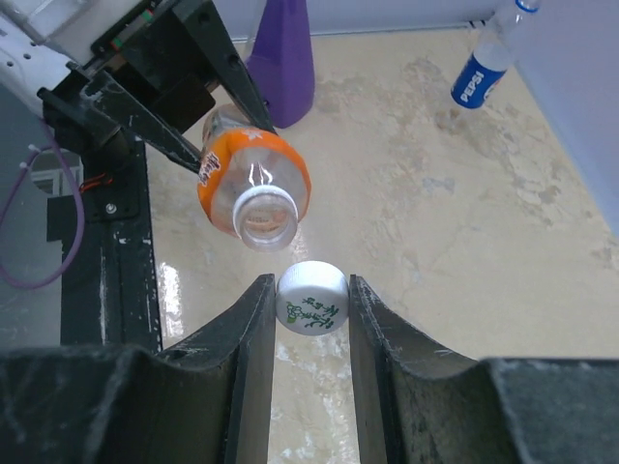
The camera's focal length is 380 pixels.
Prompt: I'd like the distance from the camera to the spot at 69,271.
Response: Approximately 476mm

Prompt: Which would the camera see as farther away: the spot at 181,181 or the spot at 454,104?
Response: The spot at 454,104

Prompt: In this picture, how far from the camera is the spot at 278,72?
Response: Approximately 531mm

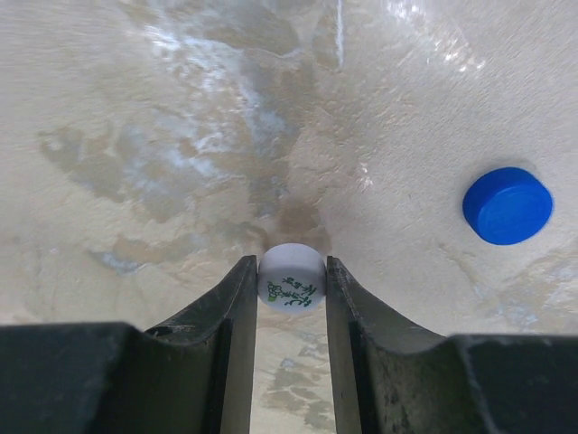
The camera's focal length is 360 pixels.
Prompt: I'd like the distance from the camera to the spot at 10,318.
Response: Approximately 194mm

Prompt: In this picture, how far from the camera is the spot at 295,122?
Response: Approximately 131mm

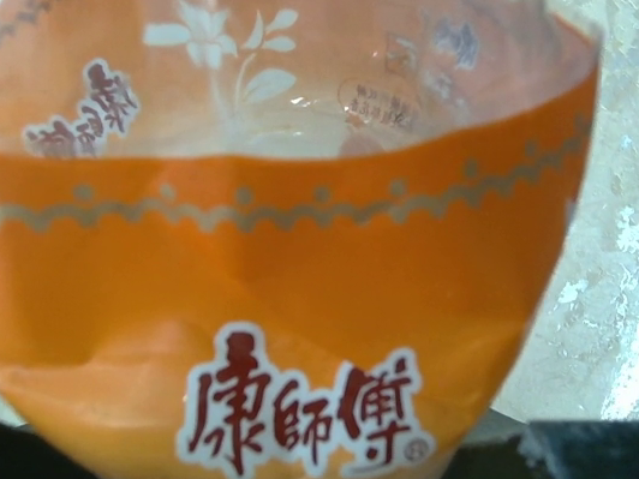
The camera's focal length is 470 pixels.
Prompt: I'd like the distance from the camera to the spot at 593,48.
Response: Approximately 326mm

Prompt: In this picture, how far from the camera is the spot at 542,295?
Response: Approximately 294mm

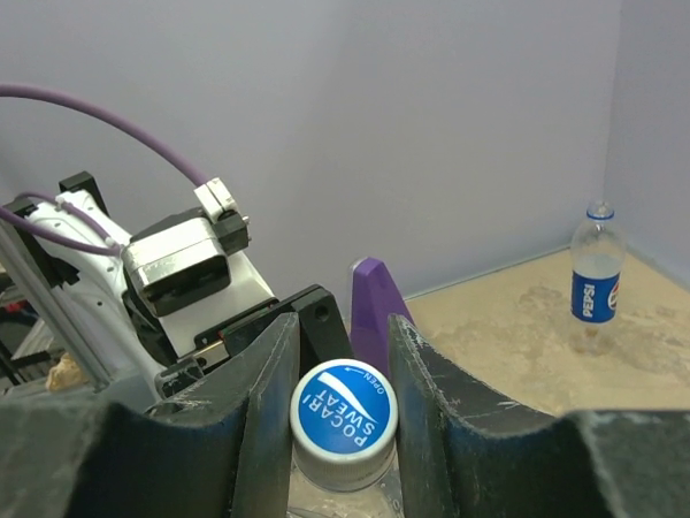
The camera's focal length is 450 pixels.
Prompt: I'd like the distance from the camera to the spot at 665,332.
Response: Approximately 648mm

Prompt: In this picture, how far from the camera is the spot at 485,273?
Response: Approximately 898mm

